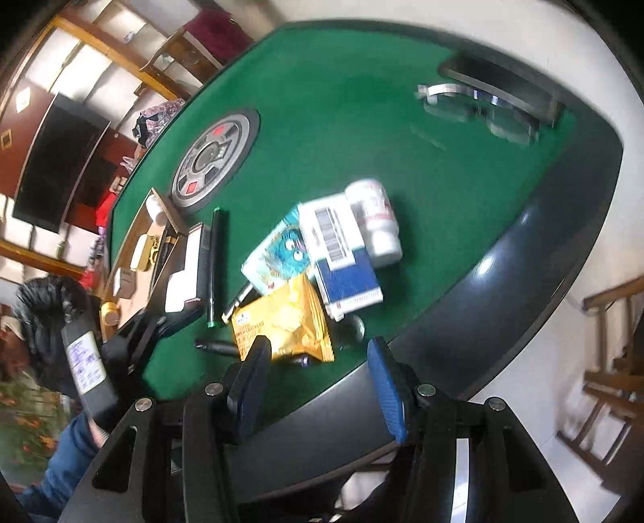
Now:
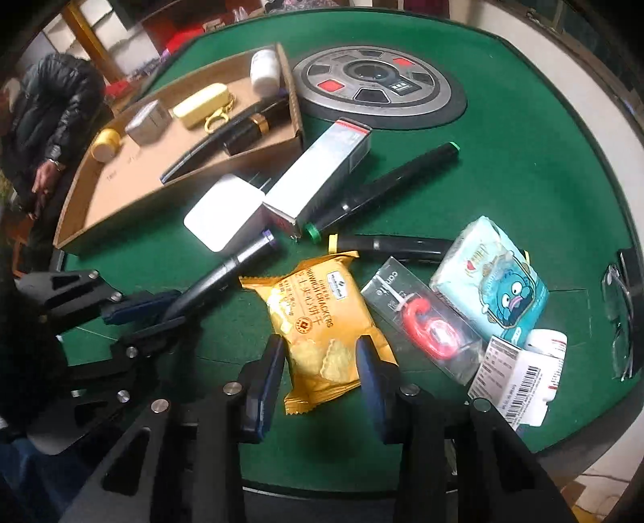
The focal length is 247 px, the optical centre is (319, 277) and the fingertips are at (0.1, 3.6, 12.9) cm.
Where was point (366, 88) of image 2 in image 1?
[206, 172]
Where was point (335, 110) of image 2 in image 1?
[198, 201]
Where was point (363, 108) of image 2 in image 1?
[210, 187]
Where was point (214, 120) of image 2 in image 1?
[153, 256]
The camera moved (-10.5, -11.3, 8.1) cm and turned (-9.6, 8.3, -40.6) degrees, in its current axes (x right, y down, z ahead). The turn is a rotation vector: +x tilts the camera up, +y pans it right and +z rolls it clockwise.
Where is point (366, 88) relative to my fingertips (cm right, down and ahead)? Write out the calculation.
Same point in image 1: (206, 172)
Lens distortion: too large to triangulate
Depth by eye: about 21.3 cm
Right of the camera: about 5.2 cm
Down from the camera: about -21.2 cm
From the fingertips = (right, down, depth) - fingertips = (5.2, -21.2, 21.3) - (0.1, 3.6, 12.9) = (5.1, -24.8, 8.4) cm
Between the fingers? no
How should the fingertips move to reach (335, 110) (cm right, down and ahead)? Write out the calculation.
Same point in image 1: (198, 201)
Lens distortion: too large to triangulate
Depth by eye: about 20.7 cm
Right of the camera: about 1.6 cm
Down from the camera: about -16.9 cm
From the fingertips = (right, down, depth) - fingertips = (1.6, -16.9, 20.7) - (0.1, 3.6, 12.9) = (1.5, -20.5, 7.8) cm
Between the fingers? no
